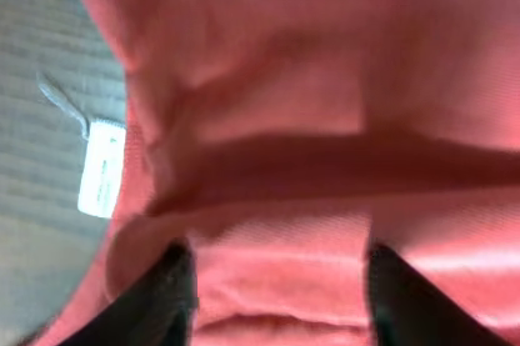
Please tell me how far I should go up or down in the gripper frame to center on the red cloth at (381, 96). Up: 1.3 in
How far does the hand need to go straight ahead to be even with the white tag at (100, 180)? Roughly 1.2 in
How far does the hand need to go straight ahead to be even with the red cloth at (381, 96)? Roughly 1.0 in
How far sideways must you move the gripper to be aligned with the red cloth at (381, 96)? Right: 1.0 in
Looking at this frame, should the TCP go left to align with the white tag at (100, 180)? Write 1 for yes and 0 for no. 1
